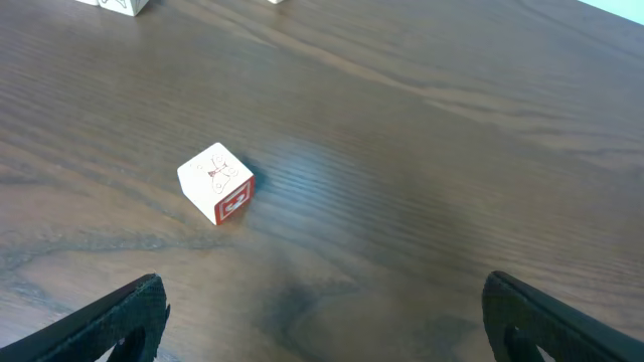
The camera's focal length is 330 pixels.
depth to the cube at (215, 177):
18 cm
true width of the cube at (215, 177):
4 cm
